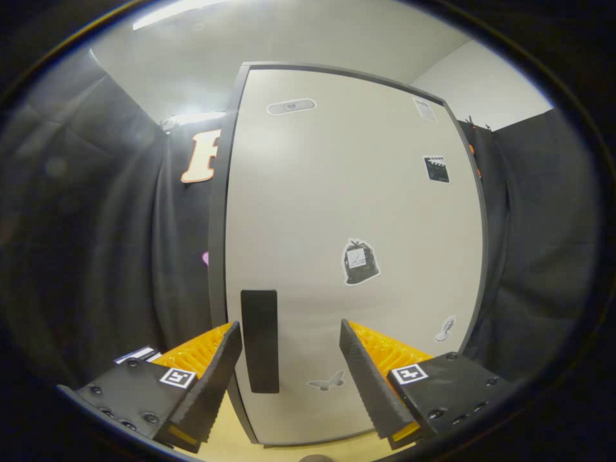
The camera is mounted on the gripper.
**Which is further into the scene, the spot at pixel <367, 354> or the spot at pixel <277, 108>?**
The spot at pixel <277, 108>

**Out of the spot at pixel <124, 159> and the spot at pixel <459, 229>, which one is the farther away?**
The spot at pixel <124, 159>

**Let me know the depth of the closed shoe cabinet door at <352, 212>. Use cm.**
Approximately 20.9 centimetres

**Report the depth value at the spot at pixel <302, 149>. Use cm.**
Approximately 21.0 centimetres

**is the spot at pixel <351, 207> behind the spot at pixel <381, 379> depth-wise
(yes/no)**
Yes

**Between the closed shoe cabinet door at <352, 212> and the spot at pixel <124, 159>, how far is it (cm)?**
Approximately 91.0 centimetres

